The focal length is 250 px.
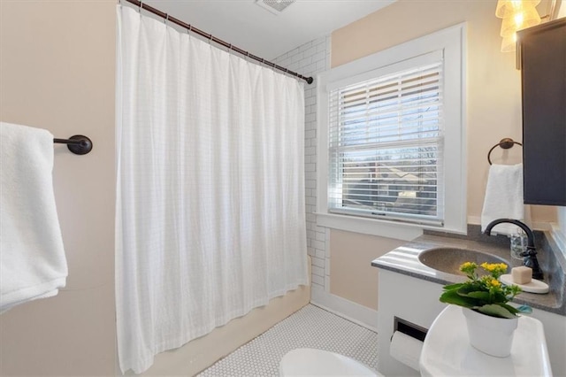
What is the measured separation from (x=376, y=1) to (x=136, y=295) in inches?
94.7

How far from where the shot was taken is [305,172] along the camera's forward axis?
2457mm

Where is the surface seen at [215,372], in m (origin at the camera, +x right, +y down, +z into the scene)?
(-0.42, 1.15, 1.57)

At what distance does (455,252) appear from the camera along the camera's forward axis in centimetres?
141

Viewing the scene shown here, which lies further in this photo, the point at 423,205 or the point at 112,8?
the point at 423,205

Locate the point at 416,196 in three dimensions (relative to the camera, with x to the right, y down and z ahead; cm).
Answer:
(94, 6, 177)

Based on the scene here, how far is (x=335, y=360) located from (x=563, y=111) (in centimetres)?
119

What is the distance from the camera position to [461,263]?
140 cm

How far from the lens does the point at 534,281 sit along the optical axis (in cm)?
94

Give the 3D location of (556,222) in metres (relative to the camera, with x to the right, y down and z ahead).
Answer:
(1.37, 0.17, 1.25)

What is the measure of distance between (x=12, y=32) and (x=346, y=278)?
2.29 metres

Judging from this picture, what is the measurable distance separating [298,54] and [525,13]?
166 cm

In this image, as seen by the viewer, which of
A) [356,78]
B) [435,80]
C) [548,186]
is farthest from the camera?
[356,78]

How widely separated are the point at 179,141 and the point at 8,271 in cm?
97

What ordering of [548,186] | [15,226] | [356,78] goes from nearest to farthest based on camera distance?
[15,226], [548,186], [356,78]

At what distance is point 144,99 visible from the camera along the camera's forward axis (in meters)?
1.30

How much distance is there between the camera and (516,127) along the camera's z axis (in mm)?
1377

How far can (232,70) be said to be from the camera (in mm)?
1707

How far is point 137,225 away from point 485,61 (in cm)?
215

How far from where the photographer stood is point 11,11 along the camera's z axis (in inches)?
27.3

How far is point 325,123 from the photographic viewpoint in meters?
2.26

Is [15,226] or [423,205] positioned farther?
[423,205]

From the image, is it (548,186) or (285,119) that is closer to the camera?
(548,186)
